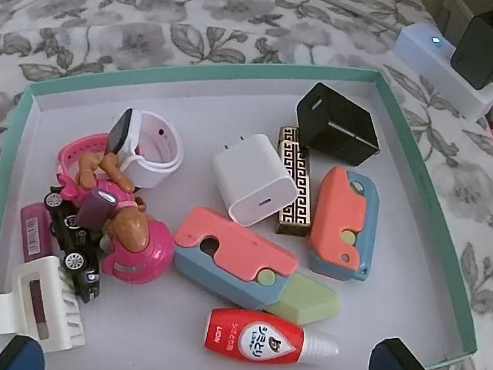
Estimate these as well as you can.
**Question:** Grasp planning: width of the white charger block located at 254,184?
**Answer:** 0.040 m

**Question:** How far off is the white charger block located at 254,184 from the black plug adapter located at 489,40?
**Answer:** 0.256 m

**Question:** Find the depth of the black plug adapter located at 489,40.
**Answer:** 0.245 m

